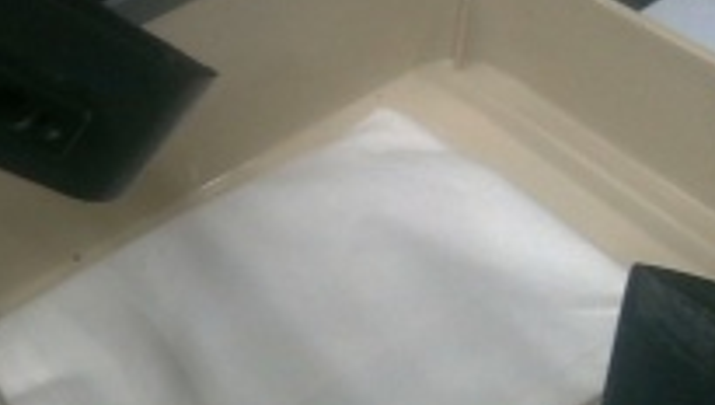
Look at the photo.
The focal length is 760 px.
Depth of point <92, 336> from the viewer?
21.4 centimeters
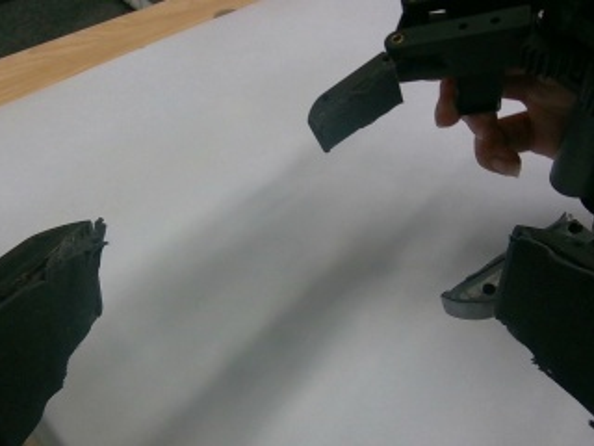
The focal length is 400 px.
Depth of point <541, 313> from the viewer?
7.9 centimeters
